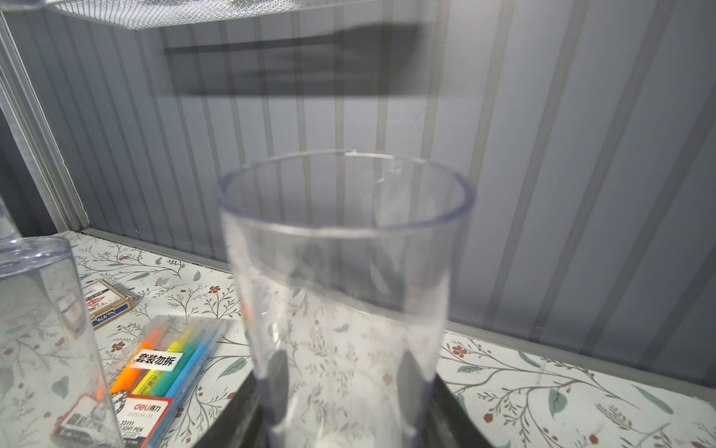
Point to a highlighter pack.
column 170, row 369
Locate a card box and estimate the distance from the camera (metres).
column 104, row 301, 0.36 metres
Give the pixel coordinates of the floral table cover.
column 543, row 387
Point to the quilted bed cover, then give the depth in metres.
I don't see a quilted bed cover.
